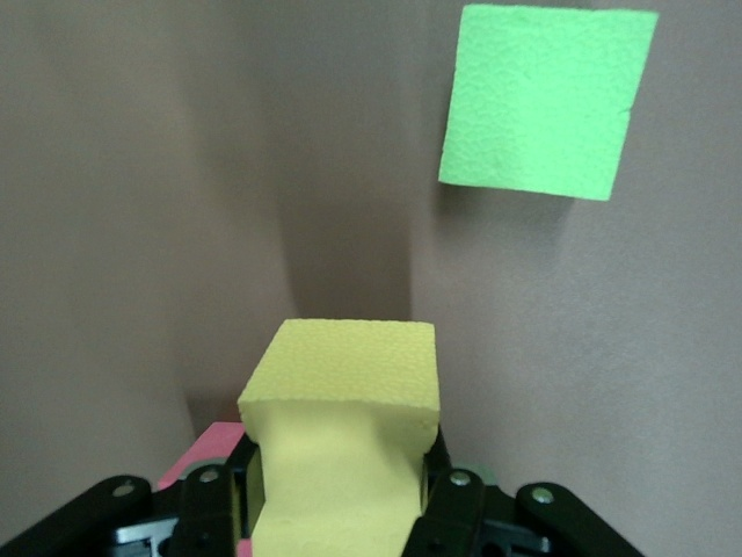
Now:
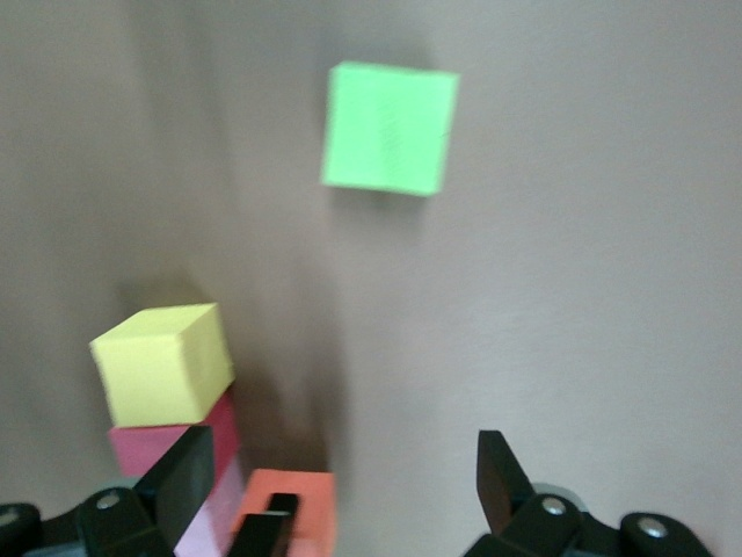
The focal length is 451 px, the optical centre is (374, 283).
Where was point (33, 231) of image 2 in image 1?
[87, 239]
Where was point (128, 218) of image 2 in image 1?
[187, 226]
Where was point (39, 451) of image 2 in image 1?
[96, 481]
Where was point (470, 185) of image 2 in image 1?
[638, 183]
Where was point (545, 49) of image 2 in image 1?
out of view
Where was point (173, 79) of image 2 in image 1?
[241, 52]
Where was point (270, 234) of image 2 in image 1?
[356, 248]
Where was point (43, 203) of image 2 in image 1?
[97, 207]
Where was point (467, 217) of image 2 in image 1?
[631, 229]
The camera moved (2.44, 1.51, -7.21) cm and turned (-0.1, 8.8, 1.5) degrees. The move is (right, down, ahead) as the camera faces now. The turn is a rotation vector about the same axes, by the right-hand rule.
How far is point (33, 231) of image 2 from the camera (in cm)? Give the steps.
Same point in image 1: (87, 239)
Lens distortion: small
Without the rotation = (87, 239) rotated by (0.1, -8.8, -1.5) degrees = (-23, 242)
Disparity in x = -23 - 33 = -56 px
Pixels from centre = -23 - 374 = -397 px
Depth = (focal length * move right - pixels from centre * move ahead) / disparity = (451 * 2.44 - (-397) * (-7.21)) / (-56) = (1100.44 - 2862.37) / (-56) = -1761.93 / (-56) = 31.5 cm
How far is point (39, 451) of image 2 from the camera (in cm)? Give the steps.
Same point in image 1: (96, 481)
Lens distortion: small
Without the rotation = (96, 481) rotated by (0.1, -8.8, -1.5) degrees = (-4, 512)
Disparity in y = 512 - 451 = 61 px
Pixels from centre = 512 - 283 = 229 px
Depth = (focal length * move down - pixels from centre * move ahead) / disparity = (451 * 1.51 - 229 * (-7.21)) / 61 = (681.01 - (-1651.09)) / 61 = 2332.1 / 61 = 38.2 cm
